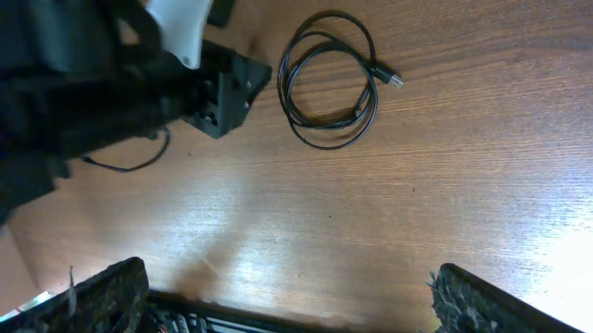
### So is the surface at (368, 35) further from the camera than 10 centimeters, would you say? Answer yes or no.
yes

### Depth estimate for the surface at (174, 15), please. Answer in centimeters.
20.1 centimeters

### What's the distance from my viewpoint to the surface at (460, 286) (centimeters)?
8.1 centimeters

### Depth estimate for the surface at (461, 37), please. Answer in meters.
0.256 meters

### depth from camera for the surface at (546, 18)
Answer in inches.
9.0 inches

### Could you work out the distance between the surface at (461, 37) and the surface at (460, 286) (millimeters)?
247 millimeters

